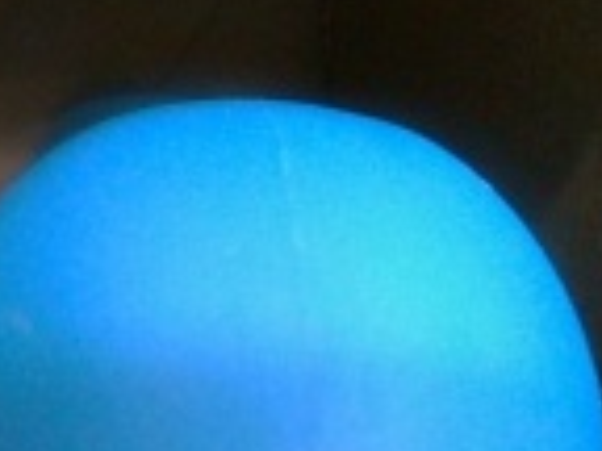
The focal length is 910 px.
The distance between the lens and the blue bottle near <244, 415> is 2.4 in.
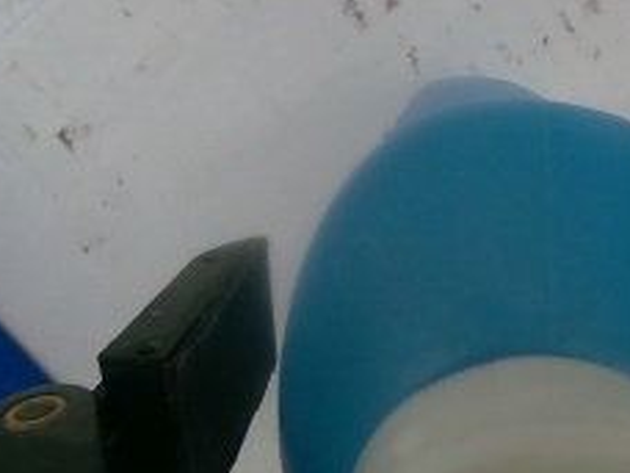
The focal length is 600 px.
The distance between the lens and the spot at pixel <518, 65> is 8.1 in.
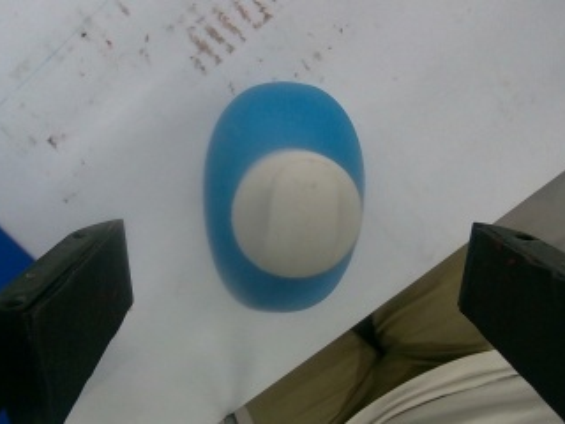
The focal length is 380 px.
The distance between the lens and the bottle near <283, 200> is 3.4 in.
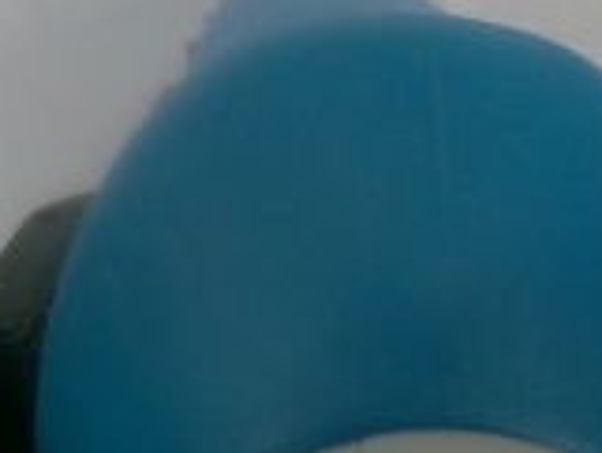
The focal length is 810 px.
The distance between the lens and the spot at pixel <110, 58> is 8.3 in.
